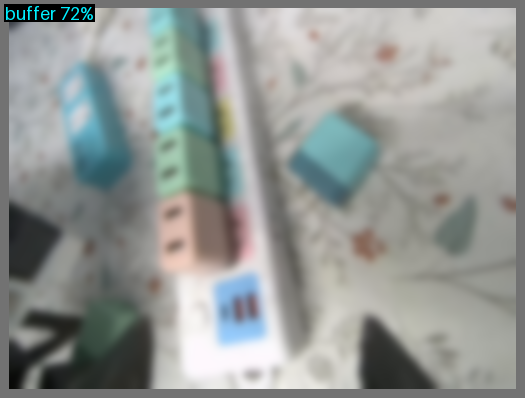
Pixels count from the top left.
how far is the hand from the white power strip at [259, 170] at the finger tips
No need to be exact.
Approx. 135 mm

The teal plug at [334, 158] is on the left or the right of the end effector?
Right

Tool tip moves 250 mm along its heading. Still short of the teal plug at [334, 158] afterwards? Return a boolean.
False

